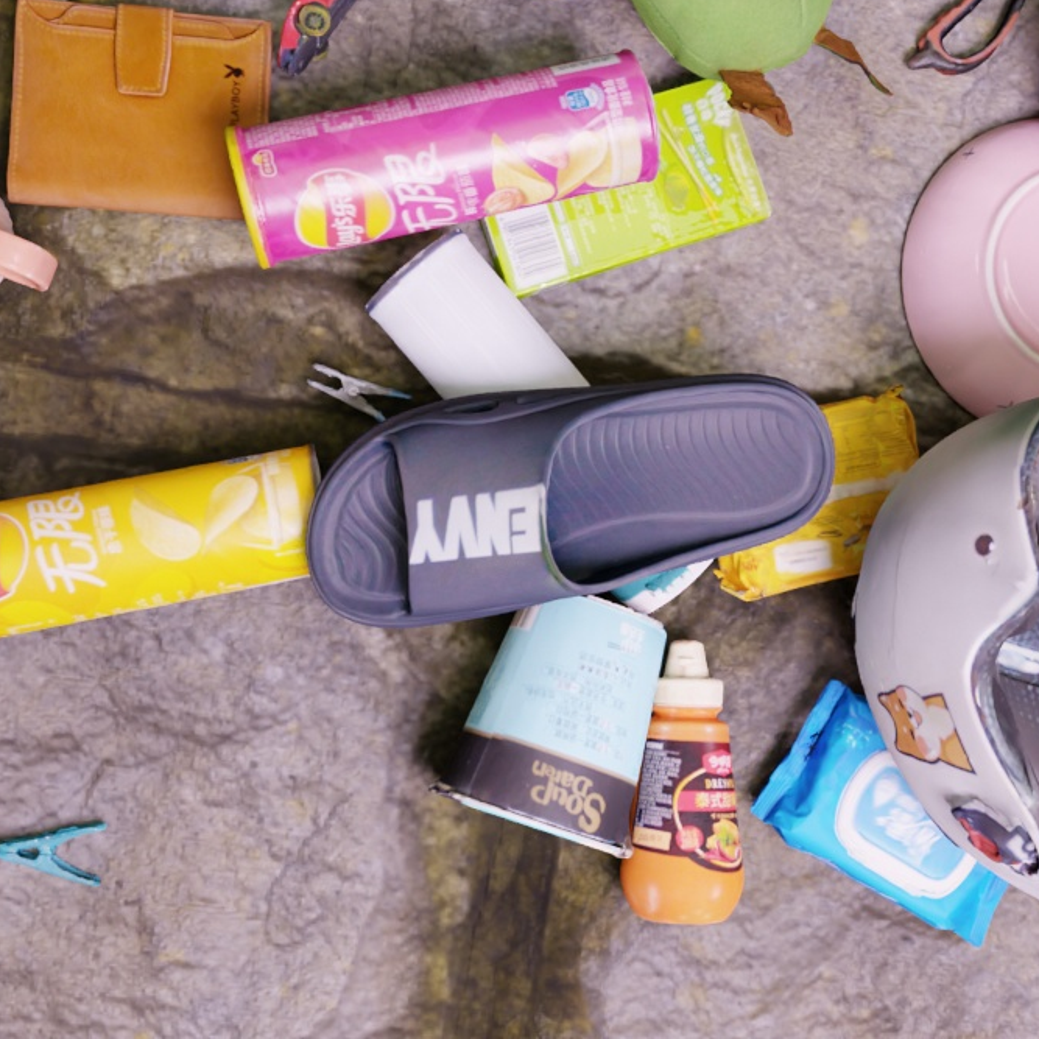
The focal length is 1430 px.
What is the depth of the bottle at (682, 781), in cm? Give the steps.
Edge pixels: (682, 640), (681, 925)
Actual size parallel to the image plane ≈ 15.5 cm
Size in pixels = √((682 - 681)² + (925 - 640)²) = 285 px
Distance = focal length · actual size / size in pixels = 1430 · 15.5 / 285 = 77.8 cm
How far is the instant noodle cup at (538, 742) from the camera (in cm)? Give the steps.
Edge pixels: (607, 599), (530, 828)
Actual size parallel to the image plane ≈ 12.6 cm
Size in pixels = √((607 - 530)² + (828 - 599)²) = 242 px
Distance = focal length · actual size / size in pixels = 1430 · 12.6 / 242 = 74.5 cm
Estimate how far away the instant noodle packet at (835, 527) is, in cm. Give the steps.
Edge pixels: (898, 387), (749, 602)
Actual size parallel to the image plane ≈ 14.6 cm
Size in pixels = √((898 - 749)² + (602 - 387)²) = 262 px
Distance = focal length · actual size / size in pixels = 1430 · 14.6 / 262 = 79.7 cm
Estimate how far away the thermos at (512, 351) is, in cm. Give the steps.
Edge pixels: (407, 263), (687, 588)
Actual size parallel to the image plane ≈ 22.9 cm
Size in pixels = √((687 - 407)² + (588 - 263)²) = 429 px
Distance = focal length · actual size / size in pixels = 1430 · 22.9 / 429 = 76.3 cm
